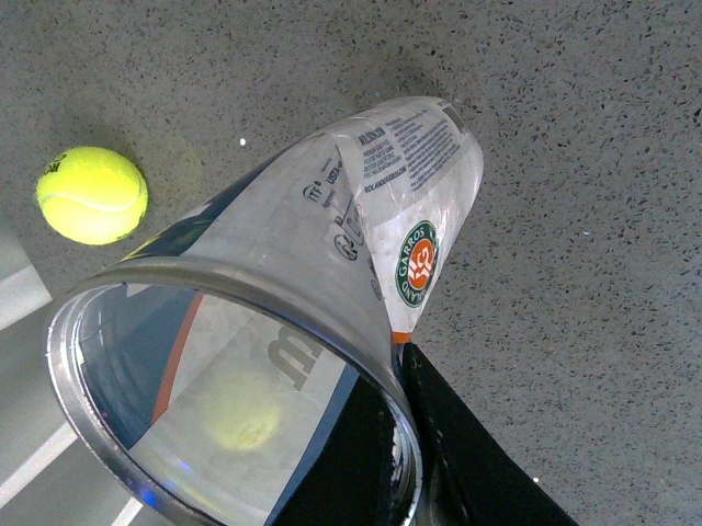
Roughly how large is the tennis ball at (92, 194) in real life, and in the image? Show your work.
Physical size: about 6.8 cm
Edge pixels: (68, 238), (115, 153)
Size in pixels = sqrt((115 - 68)^2 + (238 - 153)^2) = 97 px
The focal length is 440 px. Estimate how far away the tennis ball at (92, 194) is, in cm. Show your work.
Depth = focal length * physical size / size in pixels = 440 * 6.8 / 97 = 30.8 cm
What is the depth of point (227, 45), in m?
0.261
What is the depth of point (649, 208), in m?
0.223
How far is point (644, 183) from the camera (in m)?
0.219
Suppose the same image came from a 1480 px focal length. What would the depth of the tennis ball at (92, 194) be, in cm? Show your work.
Depth = focal length * physical size / size in pixels = 1480 * 6.8 / 97 = 103.8 cm
